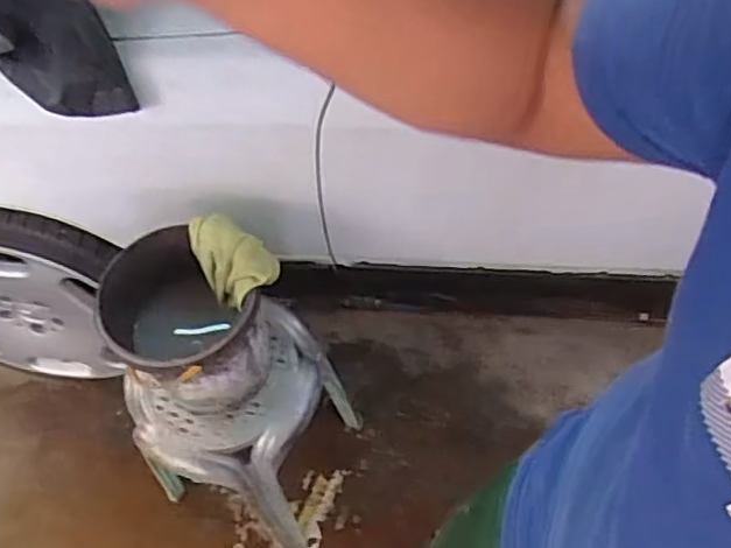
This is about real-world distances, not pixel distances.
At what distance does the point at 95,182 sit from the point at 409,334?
80.0 centimetres

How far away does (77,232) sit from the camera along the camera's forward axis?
45.57 inches

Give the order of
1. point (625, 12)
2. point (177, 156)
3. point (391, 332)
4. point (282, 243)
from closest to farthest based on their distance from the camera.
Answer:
1. point (625, 12)
2. point (177, 156)
3. point (282, 243)
4. point (391, 332)

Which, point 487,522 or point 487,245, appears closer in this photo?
point 487,522

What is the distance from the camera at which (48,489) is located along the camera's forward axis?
1440mm

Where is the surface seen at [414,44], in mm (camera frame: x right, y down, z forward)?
(26, -123, 379)

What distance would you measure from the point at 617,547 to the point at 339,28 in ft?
1.005

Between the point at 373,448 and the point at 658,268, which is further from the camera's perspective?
the point at 373,448

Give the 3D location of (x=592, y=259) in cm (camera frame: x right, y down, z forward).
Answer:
(35.9, -2.3, 112.2)

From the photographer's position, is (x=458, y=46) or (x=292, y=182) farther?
(x=292, y=182)

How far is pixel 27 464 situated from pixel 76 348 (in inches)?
11.04

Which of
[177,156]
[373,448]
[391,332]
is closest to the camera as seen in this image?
[177,156]

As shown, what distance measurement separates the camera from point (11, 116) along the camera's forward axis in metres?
1.006

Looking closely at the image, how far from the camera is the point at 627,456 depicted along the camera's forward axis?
1.272 ft

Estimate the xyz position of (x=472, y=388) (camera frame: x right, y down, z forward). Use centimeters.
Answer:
(23.9, 25.6, 157.8)

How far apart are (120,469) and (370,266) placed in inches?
28.57

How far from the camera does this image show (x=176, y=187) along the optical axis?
1.059 m

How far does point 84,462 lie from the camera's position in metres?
1.468

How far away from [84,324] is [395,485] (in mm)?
700

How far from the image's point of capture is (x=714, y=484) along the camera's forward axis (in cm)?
31.3

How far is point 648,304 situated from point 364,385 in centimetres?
61.1

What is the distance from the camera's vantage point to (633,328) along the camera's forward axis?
4.995 ft

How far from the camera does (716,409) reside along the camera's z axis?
30.3 cm
